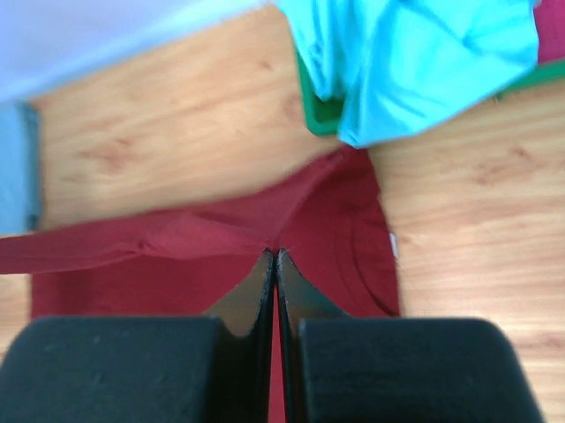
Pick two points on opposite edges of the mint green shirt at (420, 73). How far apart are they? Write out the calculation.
Physical span ≈ 19.6 cm
Edges: (308, 73), (528, 73)
Span in the image = 528 − 308 = 220 px
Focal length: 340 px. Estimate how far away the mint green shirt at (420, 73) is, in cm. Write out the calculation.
Depth = focal length × physical span ÷ span in the image = 340 × 19.6 ÷ 220 = 30.3 cm
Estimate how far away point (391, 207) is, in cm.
37.8
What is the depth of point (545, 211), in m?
0.326
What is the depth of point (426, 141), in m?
0.370
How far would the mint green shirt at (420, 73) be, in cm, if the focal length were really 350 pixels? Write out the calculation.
Depth = focal length × physical span ÷ span in the image = 350 × 19.6 ÷ 220 = 31.2 cm
